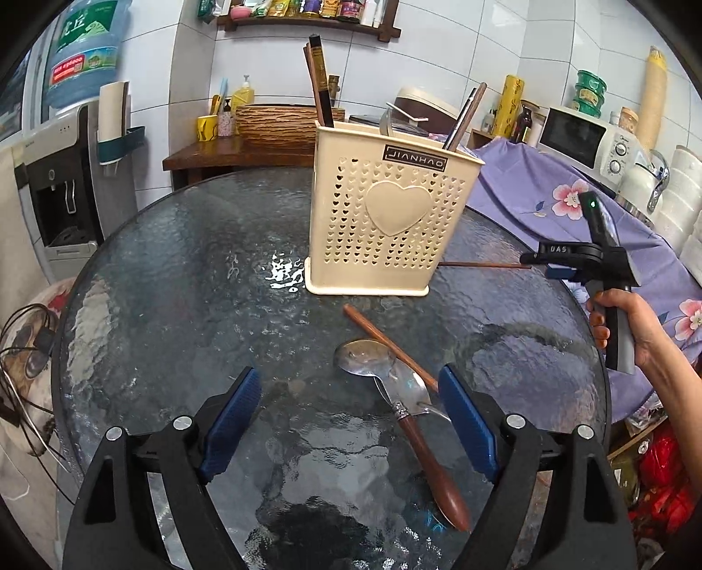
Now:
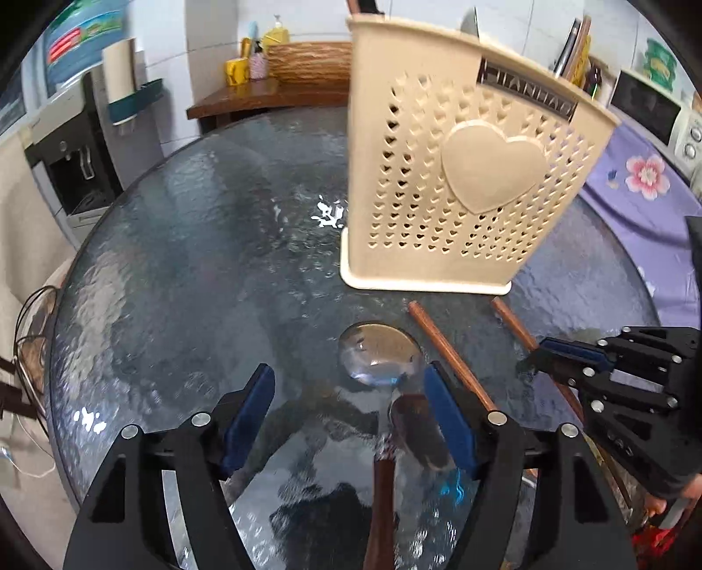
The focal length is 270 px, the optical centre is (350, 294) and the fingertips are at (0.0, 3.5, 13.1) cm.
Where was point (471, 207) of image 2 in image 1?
[387, 232]
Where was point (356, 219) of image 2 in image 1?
[316, 244]
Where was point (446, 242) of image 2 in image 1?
[374, 257]
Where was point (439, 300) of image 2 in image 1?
[376, 301]
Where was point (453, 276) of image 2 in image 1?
[384, 282]
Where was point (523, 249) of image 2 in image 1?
[429, 259]
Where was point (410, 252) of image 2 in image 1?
[351, 266]
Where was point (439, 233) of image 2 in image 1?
[369, 251]
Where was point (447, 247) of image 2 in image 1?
[375, 261]
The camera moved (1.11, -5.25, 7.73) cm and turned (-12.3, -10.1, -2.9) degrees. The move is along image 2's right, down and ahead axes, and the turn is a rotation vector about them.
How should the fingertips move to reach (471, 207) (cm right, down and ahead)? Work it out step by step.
In image 1: (387, 232)
Lens distortion: too large to triangulate
Depth: about 12.2 cm
Right of the camera: about 6.2 cm
Down from the camera: about -4.4 cm
From the fingertips = (right, down, depth) - fingertips = (6.2, -4.4, 12.2) - (0.0, 3.5, 13.1) = (6.2, -7.9, -0.9) cm
Between the fingers? no
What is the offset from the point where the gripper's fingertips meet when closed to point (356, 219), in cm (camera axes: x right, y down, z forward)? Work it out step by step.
In image 1: (316, 244)
Lens distortion: small
Corrected for the turn = (316, 244) rotated by (12.3, 10.1, 2.9) degrees = (368, 180)
Disparity in y = 180 - 219 = -39 px
Pixels from centre = 180 - 294 = -114 px
Depth = (focal length * move down - pixels from centre * move ahead) / disparity = (270 * (-5.25) - (-114) * 7.73) / (-39) = (-1417.5 - (-881.22)) / (-39) = -536.28 / (-39) = 13.8 cm
Right of the camera: about 0.4 cm
Down from the camera: about -4.0 cm
From the fingertips = (right, down, depth) - fingertips = (0.4, -4.0, 13.8) - (0.0, 3.5, 13.1) = (0.4, -7.5, 0.7) cm
Between the fingers? no
